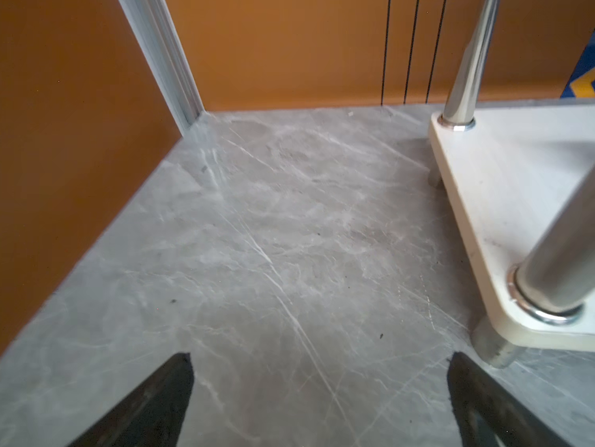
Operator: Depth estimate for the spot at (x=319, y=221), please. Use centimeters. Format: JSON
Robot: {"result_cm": 25.9}
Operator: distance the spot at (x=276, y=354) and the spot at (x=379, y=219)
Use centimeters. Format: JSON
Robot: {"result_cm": 14.2}
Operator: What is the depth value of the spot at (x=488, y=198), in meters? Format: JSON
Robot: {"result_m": 0.159}
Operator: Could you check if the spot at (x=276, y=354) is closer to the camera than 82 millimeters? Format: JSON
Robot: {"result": false}
